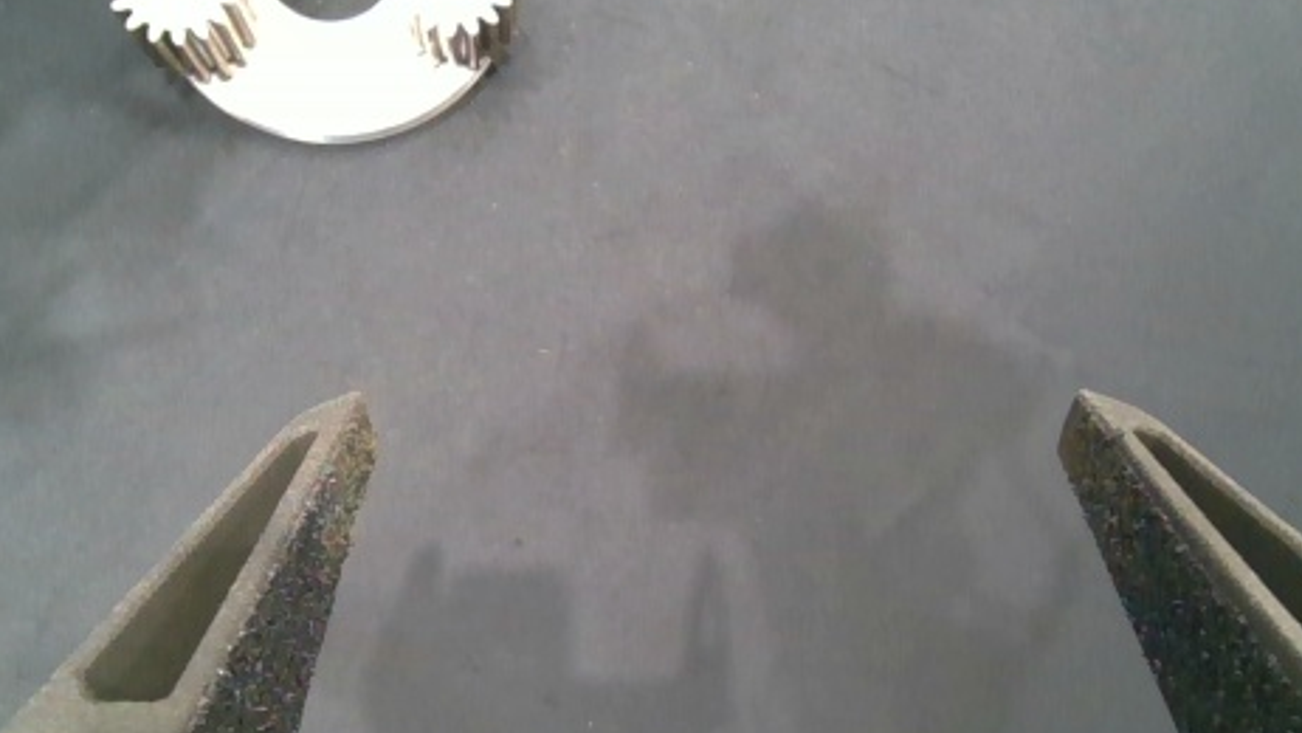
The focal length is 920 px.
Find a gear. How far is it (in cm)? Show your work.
Location: (184, 7)
Opposite edges: (125, 18), (252, 18)
Span in the image = 252 - 125 = 127 px
Physical span: about 4.3 cm
Distance = focal length * physical span / span in the image = 920 * 4.3 / 127 = 31.1 cm
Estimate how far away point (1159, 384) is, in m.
0.370
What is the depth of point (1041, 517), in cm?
35.9
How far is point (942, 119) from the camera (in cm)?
37.1
